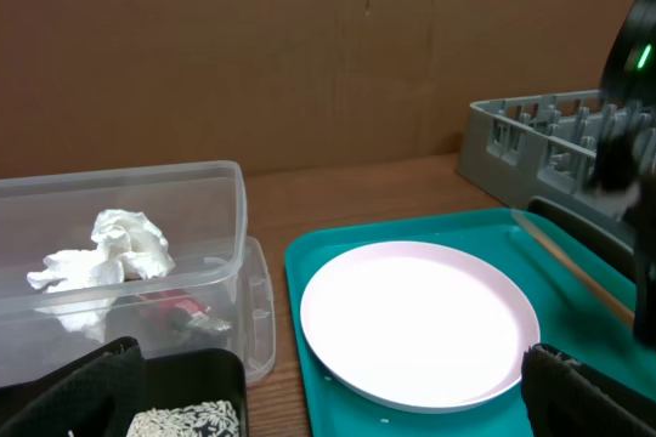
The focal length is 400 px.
Distance from the jaw tips to the teal tray near (581, 328) along the approach axis? Use centimeters.
The teal tray near (581, 328): 18.2 centimetres.
what's the side-to-side gap from the fingers to the plate near (422, 323)
Use centimeters.
7.2 centimetres to the right or so.
In this wrist-cam shot, is the teal tray near (581, 328) right of the fingers? (yes/no)
yes
In gripper-forward terms, how far away is the plate near (422, 323) from the tips? Use centimeters.
Approximately 18.6 centimetres.
